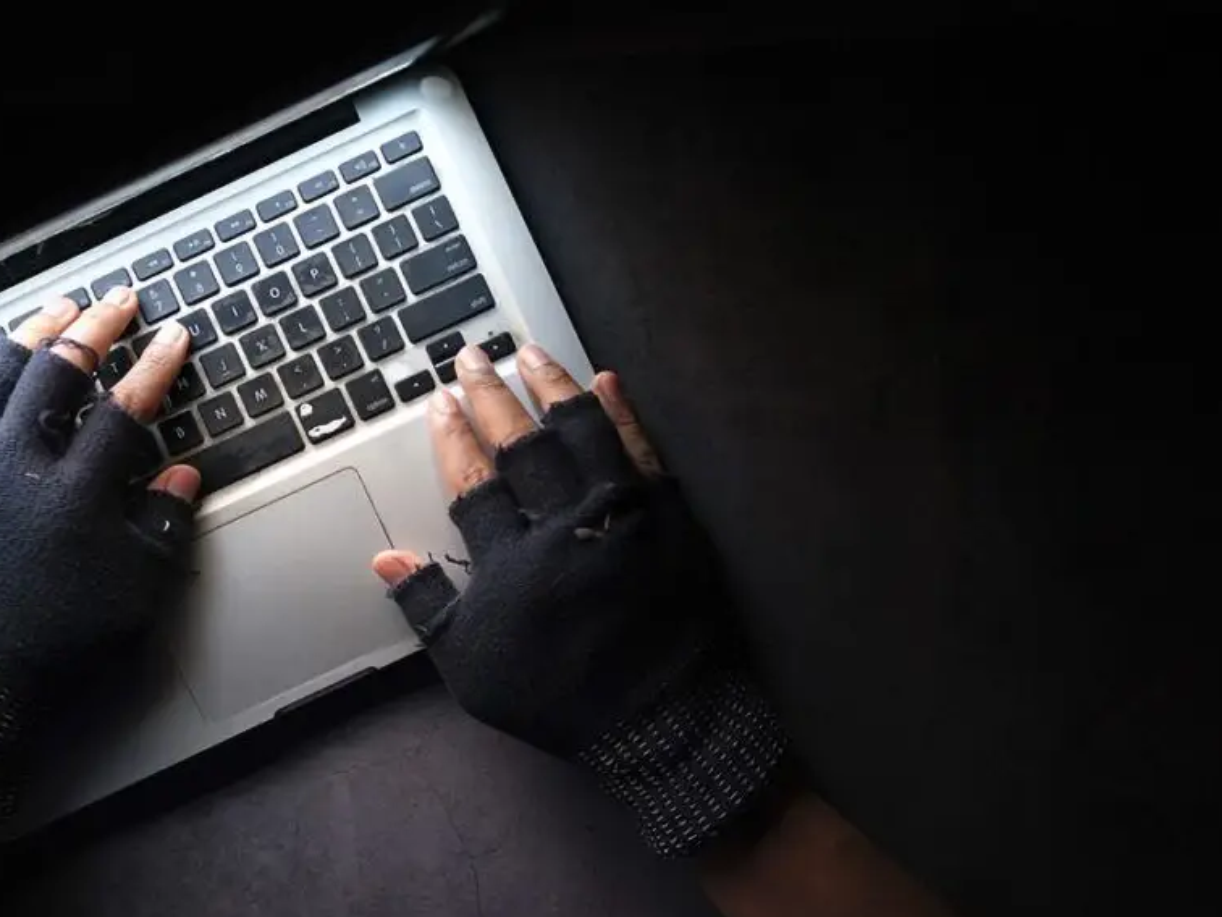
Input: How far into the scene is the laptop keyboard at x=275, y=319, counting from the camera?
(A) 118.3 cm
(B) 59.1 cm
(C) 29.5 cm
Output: B
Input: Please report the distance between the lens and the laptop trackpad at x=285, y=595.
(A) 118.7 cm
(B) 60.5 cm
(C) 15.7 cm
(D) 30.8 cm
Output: B
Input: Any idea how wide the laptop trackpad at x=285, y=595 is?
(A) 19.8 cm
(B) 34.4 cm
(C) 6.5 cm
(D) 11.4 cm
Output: D
